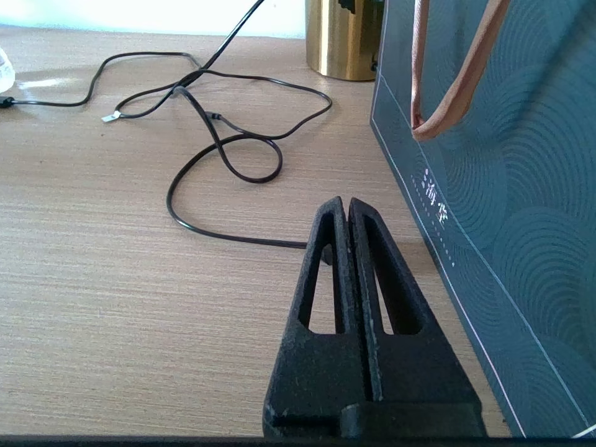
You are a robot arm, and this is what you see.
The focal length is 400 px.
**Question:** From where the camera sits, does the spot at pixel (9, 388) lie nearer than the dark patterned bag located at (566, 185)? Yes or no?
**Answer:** no

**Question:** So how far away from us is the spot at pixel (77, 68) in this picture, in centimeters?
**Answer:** Close to 48.3 centimeters.

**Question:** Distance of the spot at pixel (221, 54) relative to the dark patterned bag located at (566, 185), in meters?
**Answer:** My estimate is 0.449 meters.

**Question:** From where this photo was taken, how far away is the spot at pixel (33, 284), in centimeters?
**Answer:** About 26.4 centimeters.

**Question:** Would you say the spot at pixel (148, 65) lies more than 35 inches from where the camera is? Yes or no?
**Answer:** no

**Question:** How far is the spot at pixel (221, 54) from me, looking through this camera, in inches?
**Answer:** Its depth is about 19.5 inches.

